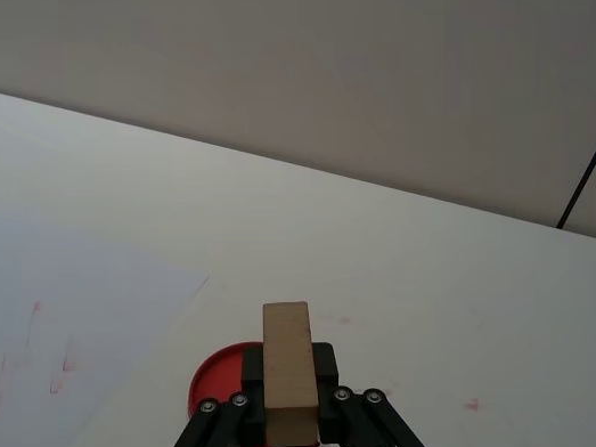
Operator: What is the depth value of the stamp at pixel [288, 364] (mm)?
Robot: The stamp at pixel [288, 364] sits about 151 millimeters away.
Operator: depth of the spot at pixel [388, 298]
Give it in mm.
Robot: Maybe 299 millimeters.
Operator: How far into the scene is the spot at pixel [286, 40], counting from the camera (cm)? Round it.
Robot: The depth is 41 centimeters.
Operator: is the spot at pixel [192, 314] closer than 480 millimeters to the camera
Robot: Yes.
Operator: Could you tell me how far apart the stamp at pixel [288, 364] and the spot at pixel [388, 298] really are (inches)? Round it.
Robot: Best guess: 6 inches.
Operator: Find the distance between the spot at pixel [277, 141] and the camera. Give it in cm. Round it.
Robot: Roughly 45 centimeters from the viewpoint.
